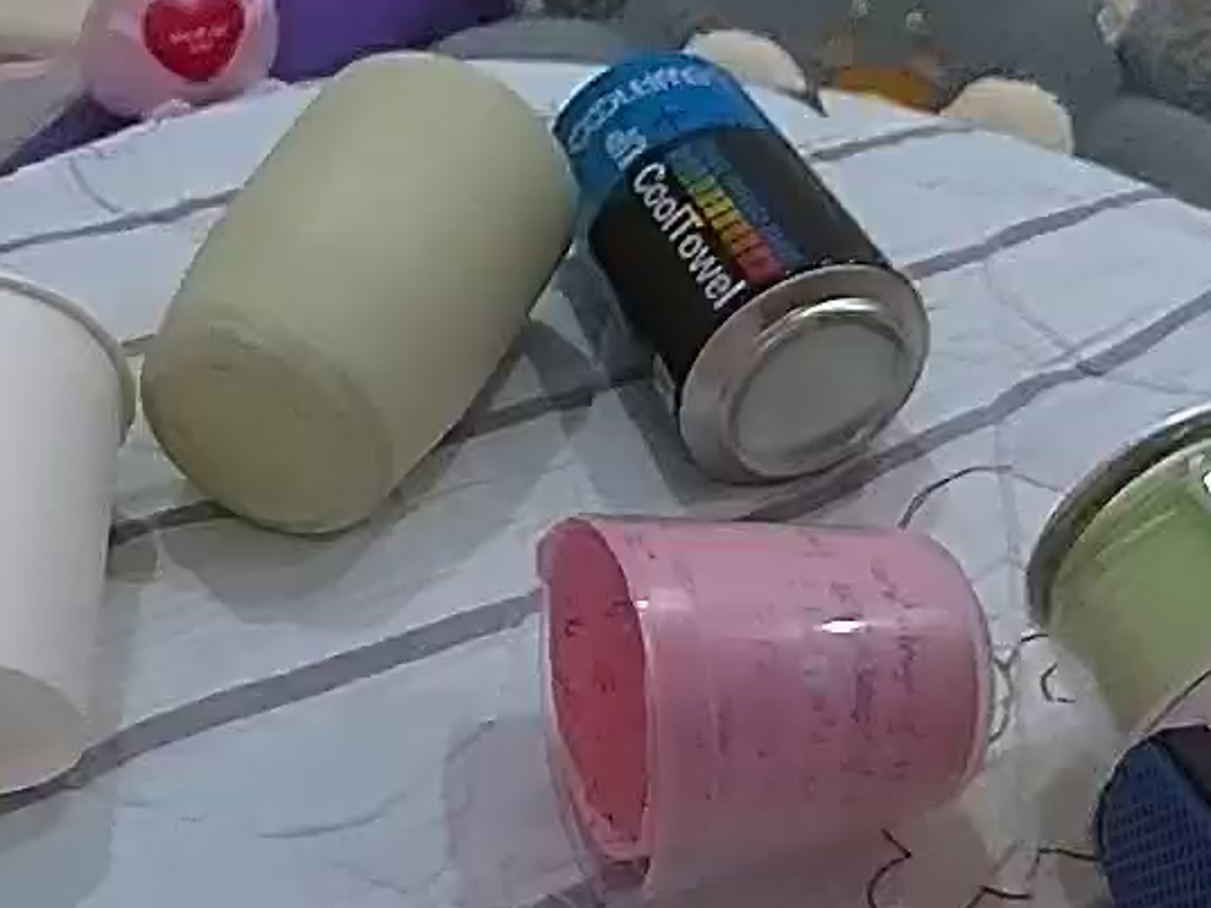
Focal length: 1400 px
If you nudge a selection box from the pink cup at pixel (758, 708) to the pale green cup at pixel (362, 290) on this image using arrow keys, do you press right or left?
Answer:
left
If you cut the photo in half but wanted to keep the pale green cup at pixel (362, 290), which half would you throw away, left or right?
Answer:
right
